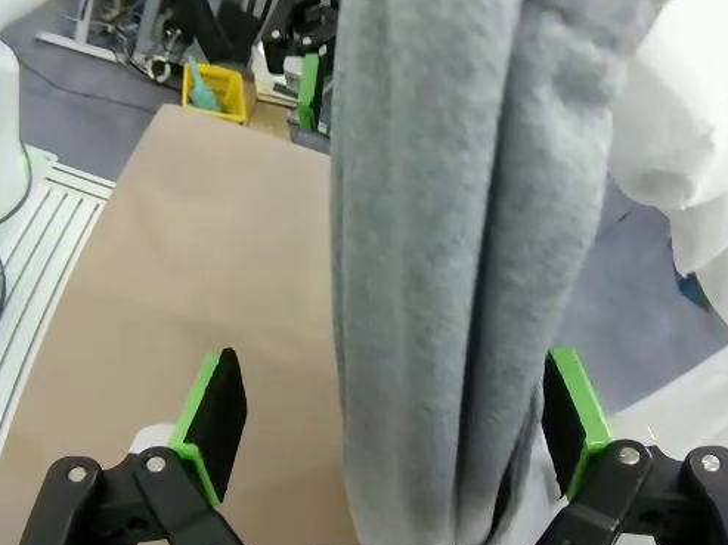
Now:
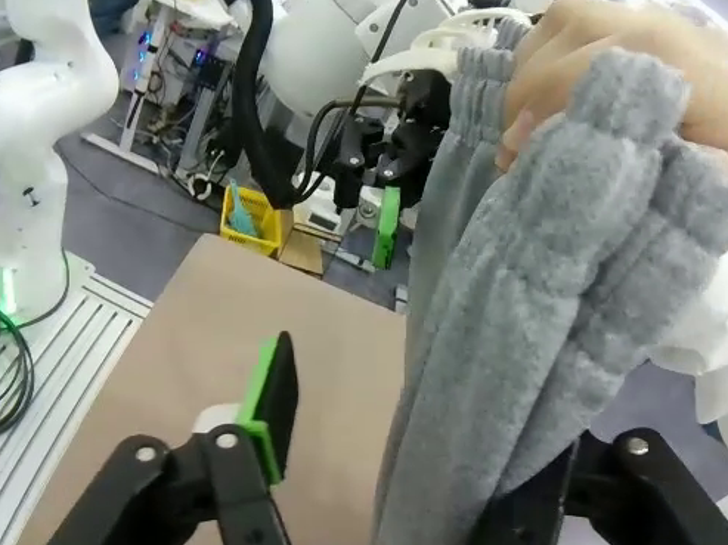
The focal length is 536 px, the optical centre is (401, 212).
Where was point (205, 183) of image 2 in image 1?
[164, 64]
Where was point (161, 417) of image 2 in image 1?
[133, 295]
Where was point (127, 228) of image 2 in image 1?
[90, 120]
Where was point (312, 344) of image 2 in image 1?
[281, 206]
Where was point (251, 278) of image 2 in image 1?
[215, 144]
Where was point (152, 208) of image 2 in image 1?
[113, 97]
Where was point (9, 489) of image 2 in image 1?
out of view
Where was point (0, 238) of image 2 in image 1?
out of view
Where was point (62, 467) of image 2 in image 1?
[38, 364]
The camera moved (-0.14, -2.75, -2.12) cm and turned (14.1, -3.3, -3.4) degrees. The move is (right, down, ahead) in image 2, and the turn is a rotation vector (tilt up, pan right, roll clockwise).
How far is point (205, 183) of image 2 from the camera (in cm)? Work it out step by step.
In image 1: (164, 64)
Lens distortion: too large to triangulate
Depth by eye ≈ 237.4 cm
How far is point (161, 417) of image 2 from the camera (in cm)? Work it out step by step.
In image 1: (133, 295)
Lens distortion: too large to triangulate
Depth by eye ≈ 53.7 cm
